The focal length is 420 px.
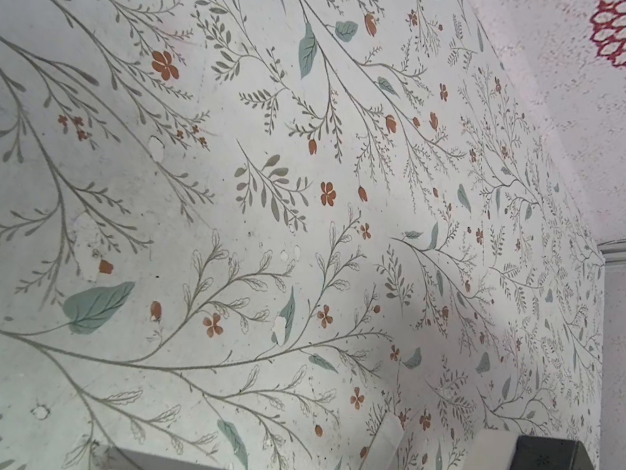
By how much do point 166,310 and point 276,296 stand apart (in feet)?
0.233

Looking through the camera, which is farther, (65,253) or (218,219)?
(218,219)

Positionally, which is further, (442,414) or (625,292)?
(625,292)

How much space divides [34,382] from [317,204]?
0.188 meters

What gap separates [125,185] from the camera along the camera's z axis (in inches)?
7.76

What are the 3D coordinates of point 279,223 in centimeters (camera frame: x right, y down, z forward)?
(-2.2, -0.5, 26.2)

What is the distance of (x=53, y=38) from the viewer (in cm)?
18.6

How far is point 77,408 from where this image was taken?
0.166 meters

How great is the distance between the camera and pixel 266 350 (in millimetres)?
241

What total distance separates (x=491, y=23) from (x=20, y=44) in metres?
0.543

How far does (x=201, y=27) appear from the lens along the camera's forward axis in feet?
0.799

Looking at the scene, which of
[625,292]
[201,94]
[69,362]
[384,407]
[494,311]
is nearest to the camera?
[69,362]

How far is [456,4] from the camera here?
490mm

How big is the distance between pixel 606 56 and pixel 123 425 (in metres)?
0.680

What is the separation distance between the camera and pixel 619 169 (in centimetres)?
72.5

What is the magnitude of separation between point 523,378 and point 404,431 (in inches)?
10.06

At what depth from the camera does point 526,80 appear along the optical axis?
24.28 inches

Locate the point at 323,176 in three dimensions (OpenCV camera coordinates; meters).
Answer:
(0.005, -0.036, 0.298)

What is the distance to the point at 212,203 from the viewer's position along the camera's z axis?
230mm

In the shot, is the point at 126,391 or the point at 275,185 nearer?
the point at 126,391

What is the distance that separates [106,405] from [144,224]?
0.079 meters

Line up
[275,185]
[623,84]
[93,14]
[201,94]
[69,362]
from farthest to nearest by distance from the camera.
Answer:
1. [623,84]
2. [275,185]
3. [201,94]
4. [93,14]
5. [69,362]

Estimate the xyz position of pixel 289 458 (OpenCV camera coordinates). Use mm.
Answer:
(-15, 126, 241)
